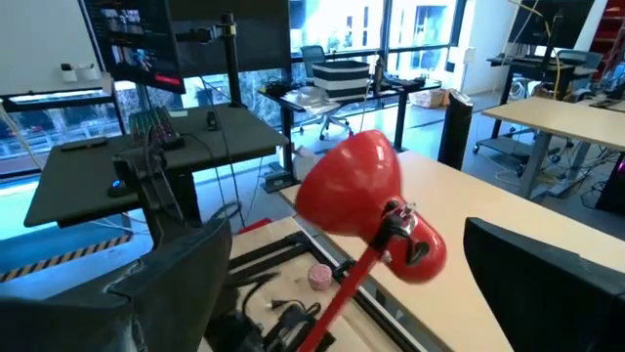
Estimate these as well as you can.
The camera is separated from the small pink ball seen at (319, 279) by 0.816 meters.
The breadth of the small pink ball seen at (319, 279) is about 0.064 meters.
